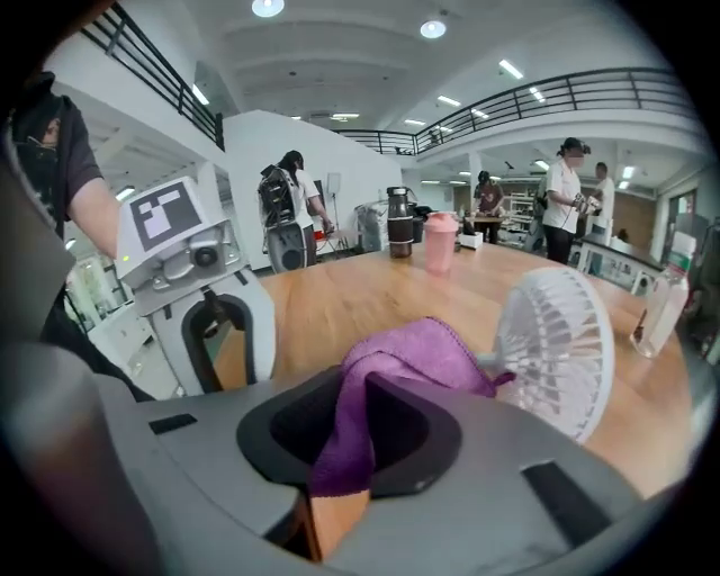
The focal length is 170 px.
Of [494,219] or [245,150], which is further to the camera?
[245,150]

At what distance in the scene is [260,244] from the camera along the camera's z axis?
10.433 feet

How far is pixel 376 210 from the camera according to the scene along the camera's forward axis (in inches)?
93.88

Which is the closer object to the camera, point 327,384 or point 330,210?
point 327,384

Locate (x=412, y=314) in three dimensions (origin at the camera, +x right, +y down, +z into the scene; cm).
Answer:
(10.8, 5.4, 30.4)

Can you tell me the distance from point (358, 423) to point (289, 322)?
0.900ft

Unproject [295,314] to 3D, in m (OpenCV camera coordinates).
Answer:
(-0.129, 0.064, 0.358)

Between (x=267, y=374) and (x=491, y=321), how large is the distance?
0.33 metres

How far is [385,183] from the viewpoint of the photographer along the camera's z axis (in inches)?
138.84

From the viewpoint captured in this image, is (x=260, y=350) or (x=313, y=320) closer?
(x=260, y=350)

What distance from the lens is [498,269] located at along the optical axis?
1.353 ft

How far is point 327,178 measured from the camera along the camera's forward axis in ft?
9.78

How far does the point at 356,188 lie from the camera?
130.56 inches

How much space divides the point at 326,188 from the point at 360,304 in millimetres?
3420

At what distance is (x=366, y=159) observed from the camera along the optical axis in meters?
3.26

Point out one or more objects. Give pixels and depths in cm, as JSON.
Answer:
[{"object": "cloth", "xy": [411, 353], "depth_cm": 10.6}]

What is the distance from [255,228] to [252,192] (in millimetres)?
725

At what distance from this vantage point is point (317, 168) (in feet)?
9.71
